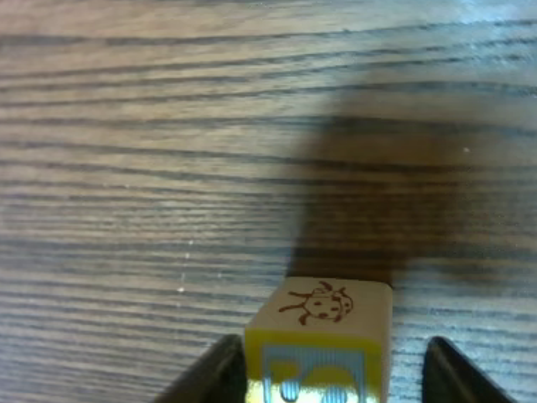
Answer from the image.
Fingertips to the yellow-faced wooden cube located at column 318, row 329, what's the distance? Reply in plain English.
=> Roughly 0.7 centimetres.
